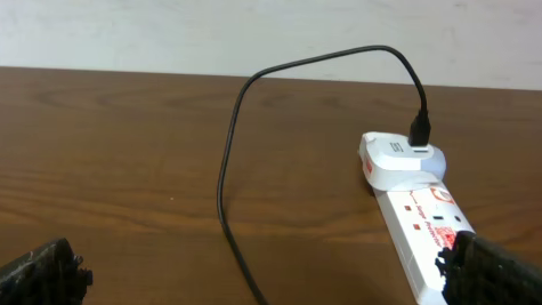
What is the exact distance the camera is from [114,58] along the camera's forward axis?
58.1 centimetres

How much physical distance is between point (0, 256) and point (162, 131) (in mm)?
213

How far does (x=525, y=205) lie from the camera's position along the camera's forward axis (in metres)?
0.372

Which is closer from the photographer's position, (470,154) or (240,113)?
(470,154)

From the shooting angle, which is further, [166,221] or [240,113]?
[240,113]

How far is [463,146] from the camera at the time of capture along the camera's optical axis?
45.5 centimetres

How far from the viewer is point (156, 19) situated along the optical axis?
1.798 ft

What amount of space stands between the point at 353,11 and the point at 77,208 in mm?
455

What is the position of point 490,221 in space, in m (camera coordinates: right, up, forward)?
(0.202, -0.063, 0.351)

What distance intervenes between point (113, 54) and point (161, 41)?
0.083 meters

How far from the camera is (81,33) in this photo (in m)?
0.556

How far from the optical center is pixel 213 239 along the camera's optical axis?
316 millimetres

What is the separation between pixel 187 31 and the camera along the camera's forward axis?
1.835 feet

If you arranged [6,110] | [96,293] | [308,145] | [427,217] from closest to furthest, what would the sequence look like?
[96,293] < [427,217] < [308,145] < [6,110]

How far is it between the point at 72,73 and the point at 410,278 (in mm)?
563

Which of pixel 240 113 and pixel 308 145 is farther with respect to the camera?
pixel 240 113

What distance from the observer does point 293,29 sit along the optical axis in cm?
56.2

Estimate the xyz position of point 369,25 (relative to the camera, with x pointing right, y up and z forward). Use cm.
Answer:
(15.0, 19.4, 56.5)

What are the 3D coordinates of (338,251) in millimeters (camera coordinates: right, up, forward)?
(55, -81, 311)

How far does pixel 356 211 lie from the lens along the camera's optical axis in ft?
1.153

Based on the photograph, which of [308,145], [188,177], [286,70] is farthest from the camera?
[286,70]

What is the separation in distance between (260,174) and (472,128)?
0.976 ft

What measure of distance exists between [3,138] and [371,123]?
0.457 meters
